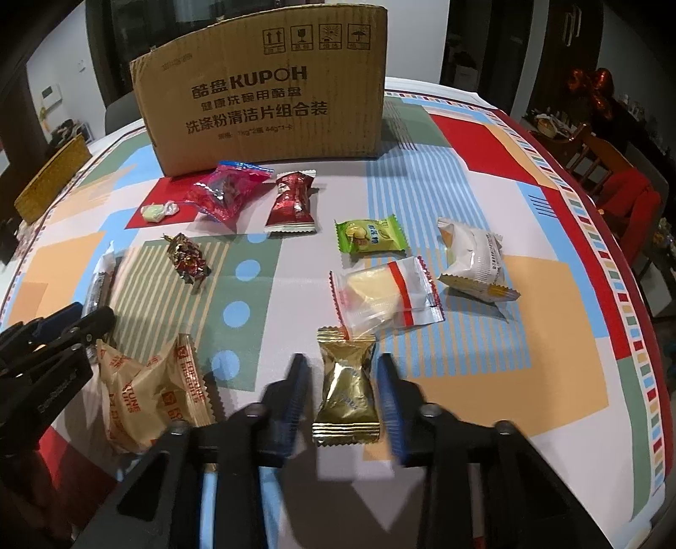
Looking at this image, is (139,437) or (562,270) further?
(562,270)

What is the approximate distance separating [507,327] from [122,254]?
0.304 m

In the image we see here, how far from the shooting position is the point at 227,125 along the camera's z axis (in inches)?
7.17

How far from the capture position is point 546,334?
0.428ft

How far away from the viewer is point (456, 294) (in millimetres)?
147

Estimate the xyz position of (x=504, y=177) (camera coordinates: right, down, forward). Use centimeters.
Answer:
(17.7, -12.4, 22.5)

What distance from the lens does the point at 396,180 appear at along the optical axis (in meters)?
0.209

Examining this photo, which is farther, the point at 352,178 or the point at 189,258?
the point at 352,178

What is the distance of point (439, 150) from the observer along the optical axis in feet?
0.808

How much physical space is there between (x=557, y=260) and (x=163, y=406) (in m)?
0.282

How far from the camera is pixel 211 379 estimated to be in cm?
12.0

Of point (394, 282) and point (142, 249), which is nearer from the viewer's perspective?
point (394, 282)

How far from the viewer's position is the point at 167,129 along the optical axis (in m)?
0.171

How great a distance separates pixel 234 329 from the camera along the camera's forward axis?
136 millimetres

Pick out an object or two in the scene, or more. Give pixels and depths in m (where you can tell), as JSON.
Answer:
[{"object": "clear red-striped packet", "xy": [391, 298]}, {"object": "white packet", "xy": [475, 262], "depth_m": 0.126}, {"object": "pink bag", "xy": [224, 192], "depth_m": 0.171}, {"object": "green packet", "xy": [370, 235], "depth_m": 0.155}, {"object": "gold-wrapped snack", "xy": [347, 391], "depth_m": 0.110}, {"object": "tan Fortune biscuit bag", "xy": [144, 401], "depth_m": 0.078}]

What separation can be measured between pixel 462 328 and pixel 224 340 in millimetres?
134

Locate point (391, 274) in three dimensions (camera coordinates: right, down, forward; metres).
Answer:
(0.027, -0.009, 0.142)

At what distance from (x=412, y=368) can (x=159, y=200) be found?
27.2 centimetres
